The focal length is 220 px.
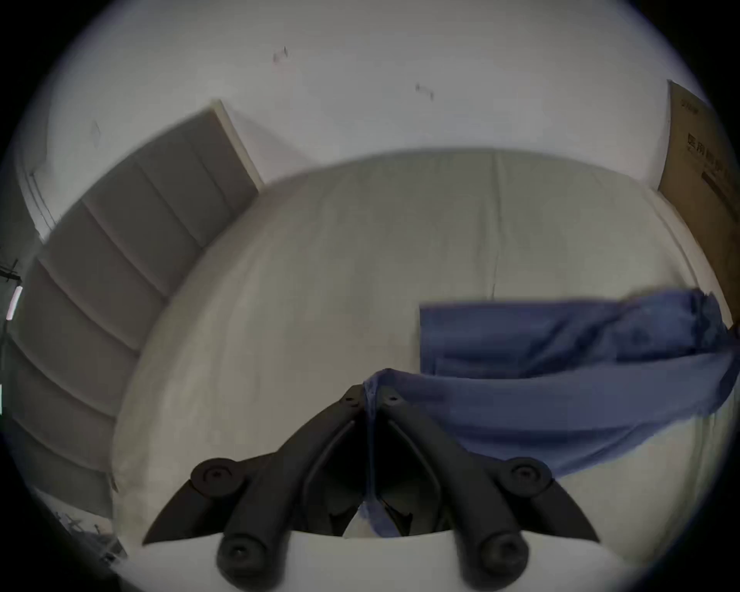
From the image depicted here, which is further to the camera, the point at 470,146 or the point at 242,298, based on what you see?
the point at 470,146

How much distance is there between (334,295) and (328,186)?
0.850 feet

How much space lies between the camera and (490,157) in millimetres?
324

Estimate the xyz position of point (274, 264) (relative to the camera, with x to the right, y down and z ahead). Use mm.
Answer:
(-121, -41, 260)

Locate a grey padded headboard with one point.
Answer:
[131,240]

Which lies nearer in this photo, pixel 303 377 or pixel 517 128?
pixel 303 377

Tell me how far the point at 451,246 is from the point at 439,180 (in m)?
0.152

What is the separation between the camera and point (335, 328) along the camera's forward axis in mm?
183

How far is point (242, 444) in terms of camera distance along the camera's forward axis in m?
0.135

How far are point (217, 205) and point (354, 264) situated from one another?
542 millimetres

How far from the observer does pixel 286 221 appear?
1.053 ft

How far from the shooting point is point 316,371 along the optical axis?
0.164 meters

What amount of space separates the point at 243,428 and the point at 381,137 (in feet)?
2.193

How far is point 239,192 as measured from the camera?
1.820 ft

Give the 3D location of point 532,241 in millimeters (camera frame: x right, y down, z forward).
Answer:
(174, -60, 190)

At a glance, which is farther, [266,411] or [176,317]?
[176,317]

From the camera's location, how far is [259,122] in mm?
476

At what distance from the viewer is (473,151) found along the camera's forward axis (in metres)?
0.350
